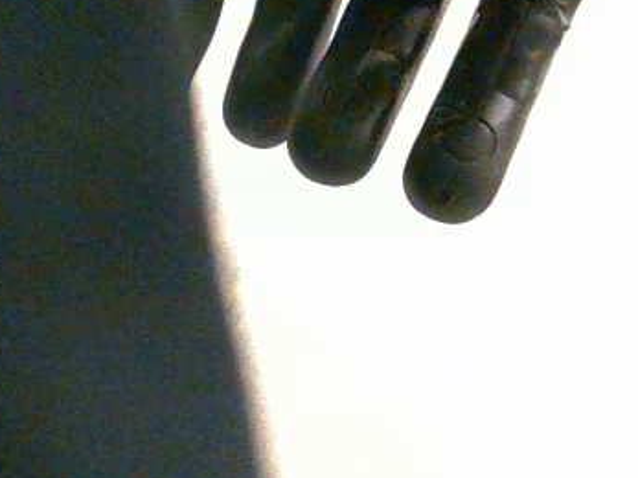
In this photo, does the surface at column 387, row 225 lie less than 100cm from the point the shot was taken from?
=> Yes.
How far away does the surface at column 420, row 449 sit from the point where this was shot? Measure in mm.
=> Around 568mm.
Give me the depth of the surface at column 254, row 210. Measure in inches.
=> That's 27.3in.
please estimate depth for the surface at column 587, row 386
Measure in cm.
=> Maybe 56.2cm.
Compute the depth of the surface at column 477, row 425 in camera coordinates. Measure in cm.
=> About 56.7cm from the camera.
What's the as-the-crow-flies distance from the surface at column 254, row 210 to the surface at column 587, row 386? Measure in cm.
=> Just about 31.9cm.
